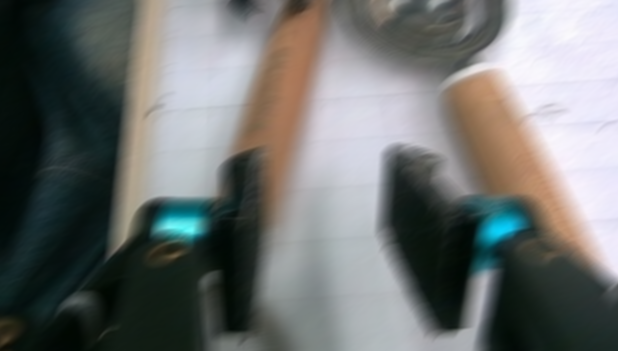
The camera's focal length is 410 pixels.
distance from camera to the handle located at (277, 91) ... 153 mm
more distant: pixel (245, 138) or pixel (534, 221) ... pixel (245, 138)
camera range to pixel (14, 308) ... 221 mm
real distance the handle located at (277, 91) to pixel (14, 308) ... 199 mm
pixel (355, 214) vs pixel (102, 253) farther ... pixel (102, 253)
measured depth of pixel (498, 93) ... 150 mm
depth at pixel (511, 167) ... 140 mm
